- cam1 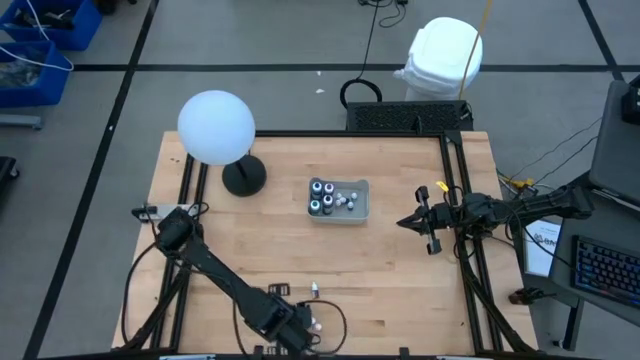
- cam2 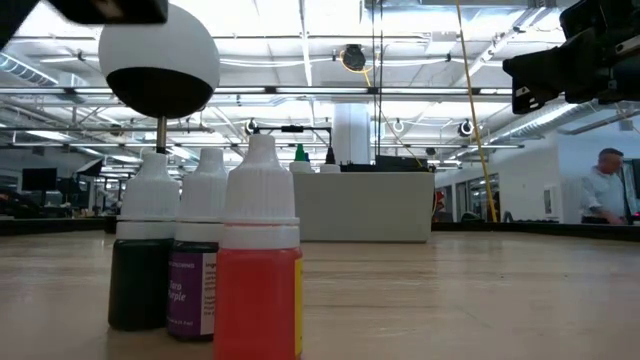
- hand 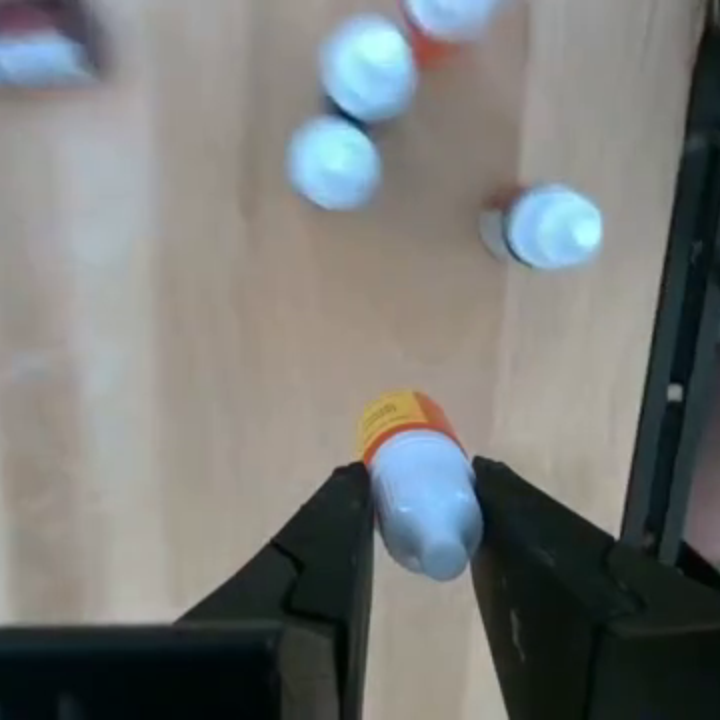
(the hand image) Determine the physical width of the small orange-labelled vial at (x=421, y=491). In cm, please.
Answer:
1.5 cm
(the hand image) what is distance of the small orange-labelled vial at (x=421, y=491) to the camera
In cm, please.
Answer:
8.9 cm
